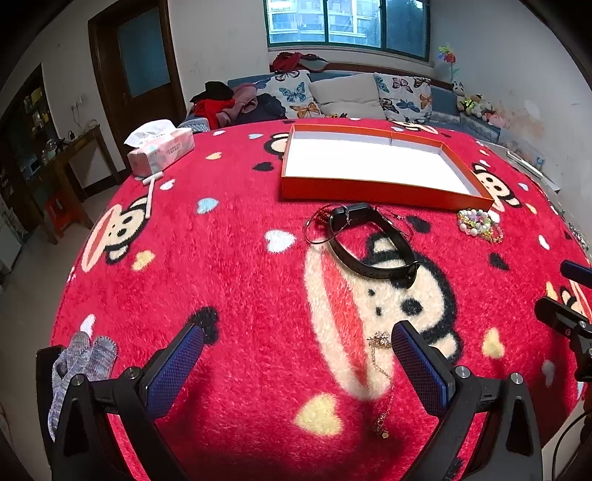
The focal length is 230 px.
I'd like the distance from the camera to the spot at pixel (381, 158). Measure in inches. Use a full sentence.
The distance between the lens and the spot at pixel (381, 158) is 12.8 inches.

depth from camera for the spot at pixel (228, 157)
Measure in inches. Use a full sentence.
Seen from the camera, the spot at pixel (228, 157) lies at a depth of 14.0 inches.

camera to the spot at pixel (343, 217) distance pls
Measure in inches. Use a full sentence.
From the lens, the spot at pixel (343, 217) is about 8.4 inches away.

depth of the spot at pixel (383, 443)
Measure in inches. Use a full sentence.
The distance between the lens and the spot at pixel (383, 443) is 4.0 inches.

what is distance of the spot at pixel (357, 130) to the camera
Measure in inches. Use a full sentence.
The distance between the lens and the spot at pixel (357, 130) is 13.9 inches.

